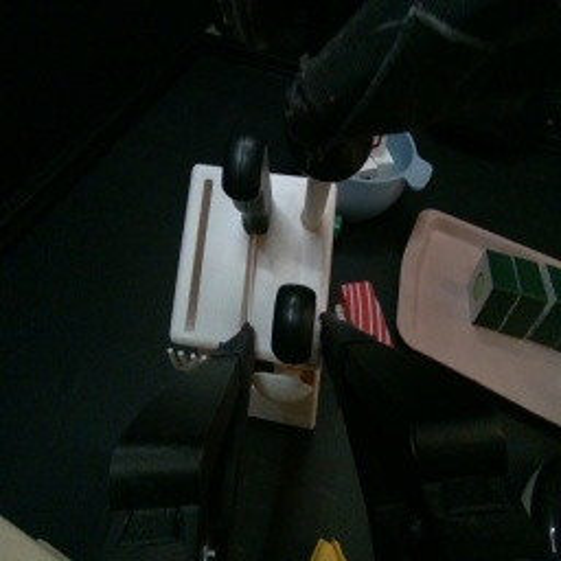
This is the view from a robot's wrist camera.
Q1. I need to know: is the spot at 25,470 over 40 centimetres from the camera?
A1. No.

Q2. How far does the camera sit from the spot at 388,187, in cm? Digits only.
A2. 33.1

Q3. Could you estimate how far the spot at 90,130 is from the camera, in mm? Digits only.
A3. 389

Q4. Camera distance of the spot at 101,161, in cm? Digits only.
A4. 39.1

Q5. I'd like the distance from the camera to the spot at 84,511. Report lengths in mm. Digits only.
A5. 209

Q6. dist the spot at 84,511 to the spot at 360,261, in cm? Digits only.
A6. 26.7

